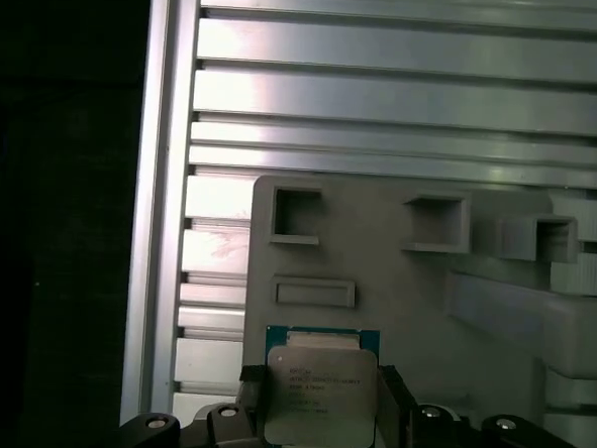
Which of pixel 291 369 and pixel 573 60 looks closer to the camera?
pixel 291 369

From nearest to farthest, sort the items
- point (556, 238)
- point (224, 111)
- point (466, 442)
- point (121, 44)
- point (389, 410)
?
point (466, 442), point (389, 410), point (556, 238), point (224, 111), point (121, 44)

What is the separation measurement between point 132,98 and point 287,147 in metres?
0.98

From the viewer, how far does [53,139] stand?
1.12 m

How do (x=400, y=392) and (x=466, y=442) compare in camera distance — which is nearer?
(x=466, y=442)

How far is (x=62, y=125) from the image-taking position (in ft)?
3.66

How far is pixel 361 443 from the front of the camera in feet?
0.50

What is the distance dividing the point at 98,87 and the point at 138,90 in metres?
0.12

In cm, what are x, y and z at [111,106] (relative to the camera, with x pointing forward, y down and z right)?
(111.4, -33.1, -52.5)

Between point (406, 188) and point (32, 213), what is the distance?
1169 mm

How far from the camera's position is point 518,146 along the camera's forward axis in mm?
297

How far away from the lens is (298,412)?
0.15 meters

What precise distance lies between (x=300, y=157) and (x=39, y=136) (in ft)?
3.66

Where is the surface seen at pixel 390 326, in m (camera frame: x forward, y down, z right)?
(0.285, 0.073, 0.065)

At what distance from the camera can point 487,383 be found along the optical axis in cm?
28.5

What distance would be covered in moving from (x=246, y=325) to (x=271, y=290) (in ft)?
0.11

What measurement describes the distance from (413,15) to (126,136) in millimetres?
995

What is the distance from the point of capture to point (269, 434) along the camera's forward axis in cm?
15.2

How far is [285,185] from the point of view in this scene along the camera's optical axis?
0.830 ft

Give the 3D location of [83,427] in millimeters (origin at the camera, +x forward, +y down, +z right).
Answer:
(1104, 568, -600)

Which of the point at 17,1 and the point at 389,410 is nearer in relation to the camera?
the point at 389,410

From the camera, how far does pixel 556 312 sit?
15.5 centimetres

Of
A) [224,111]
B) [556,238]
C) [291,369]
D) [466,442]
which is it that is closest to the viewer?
[466,442]
